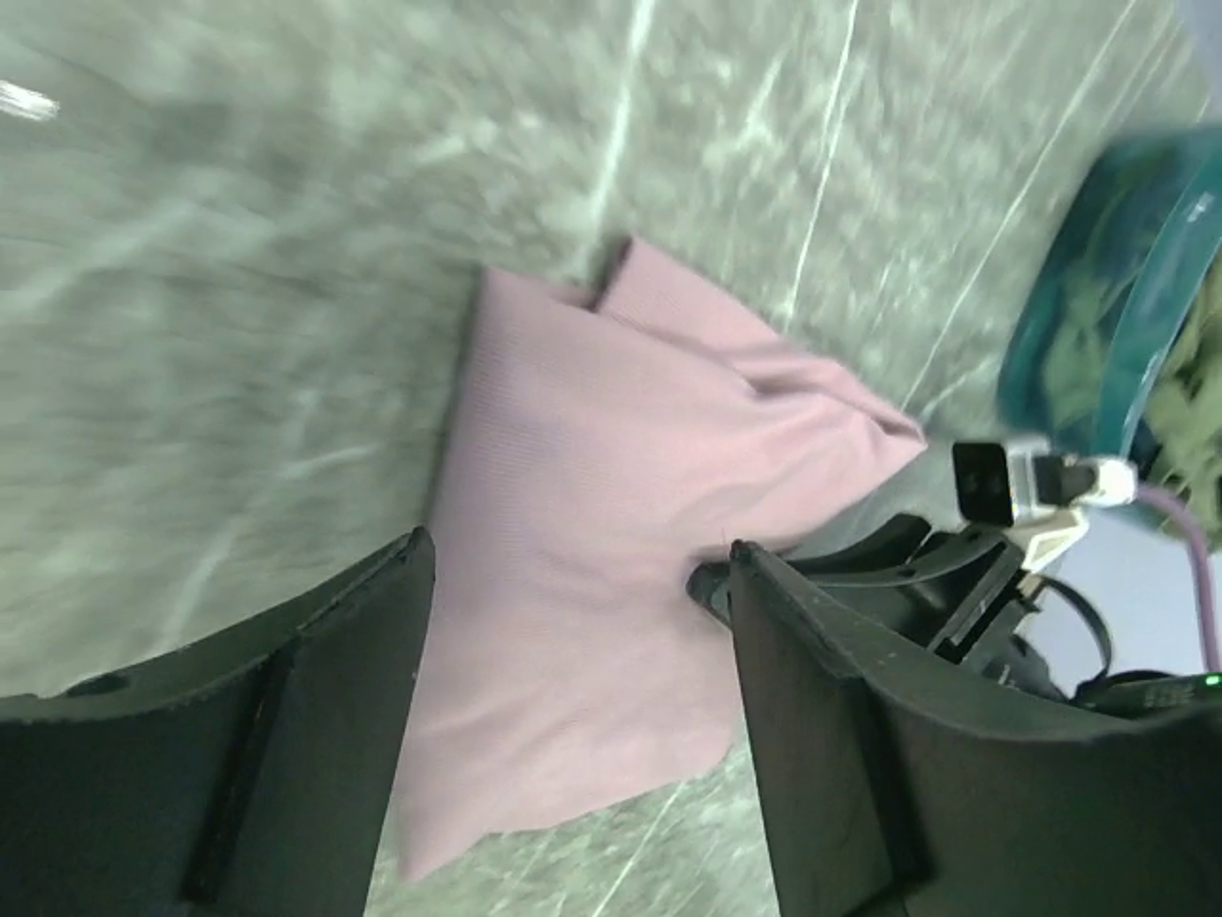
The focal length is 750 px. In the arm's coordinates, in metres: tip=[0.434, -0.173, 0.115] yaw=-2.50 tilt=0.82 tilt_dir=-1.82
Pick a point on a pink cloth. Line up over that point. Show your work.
Pink cloth: pixel (642, 428)
Where the gripper would land: (375, 418)
Offset right in the picture ≈ 0.086 m
Offset up in the picture ≈ -0.015 m
Picture right, in the arm's axes = (cos(yaw), sin(yaw)) = (cos(-2.50), sin(-2.50)) = (-0.801, -0.598)
Picture up, in the arm's axes = (-sin(yaw), cos(yaw)) = (0.598, -0.801)
Move = offset right × picture right + offset up × picture up = 0.086 × (-0.801, -0.598) + (-0.015) × (0.598, -0.801) = (-0.078, -0.039) m
Target = tip + move = (0.434, -0.173) + (-0.078, -0.039) = (0.356, -0.212) m
Length of the move = √((-0.078)² + (-0.039)²) = 0.087 m
Lined up to begin with (within 0.02 m)? 0.087 ≥ 0.02, so no
